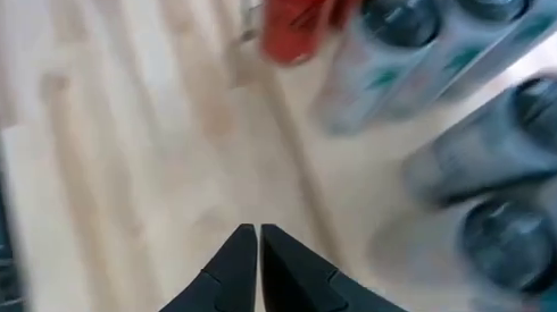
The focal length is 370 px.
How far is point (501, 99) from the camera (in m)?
0.22
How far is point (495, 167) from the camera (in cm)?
23.6
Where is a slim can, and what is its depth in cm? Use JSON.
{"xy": [484, 2], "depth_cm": 22.9}
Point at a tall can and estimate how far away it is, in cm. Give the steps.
Pixel: (393, 27)
Edge pixels: (343, 40), (404, 78)
Apparent span = sqrt((404 - 343)**2 + (78 - 40)**2) = 72 px
Actual span ~ 4.8 cm
Depth = focal length * actual span / apparent span = 370 * 4.8 / 72 = 24.7 cm
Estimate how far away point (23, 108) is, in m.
0.45
